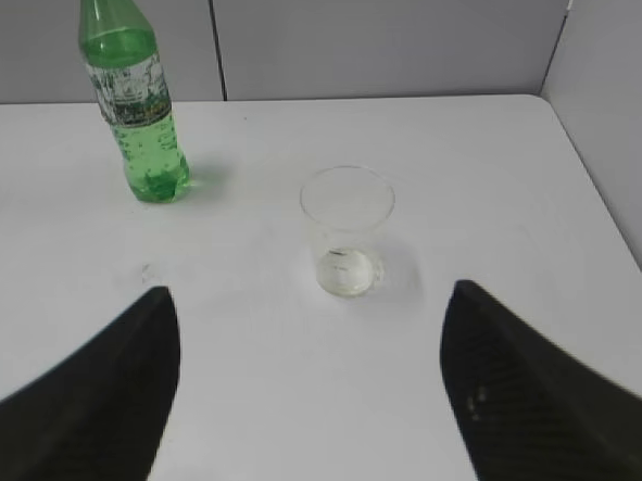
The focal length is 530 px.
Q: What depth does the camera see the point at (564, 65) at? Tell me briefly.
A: It's about 58.8 cm away.
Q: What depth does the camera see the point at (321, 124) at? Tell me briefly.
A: It's about 61.0 cm away.
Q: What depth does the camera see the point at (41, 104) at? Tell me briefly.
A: It's about 64.4 cm away.
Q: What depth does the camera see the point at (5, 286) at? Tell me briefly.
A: It's about 46.3 cm away.
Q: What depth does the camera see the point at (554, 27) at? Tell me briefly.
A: It's about 58.3 cm away.
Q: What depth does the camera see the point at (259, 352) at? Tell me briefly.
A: It's about 41.6 cm away.
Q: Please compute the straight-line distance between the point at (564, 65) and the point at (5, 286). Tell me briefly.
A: ~60.1 cm
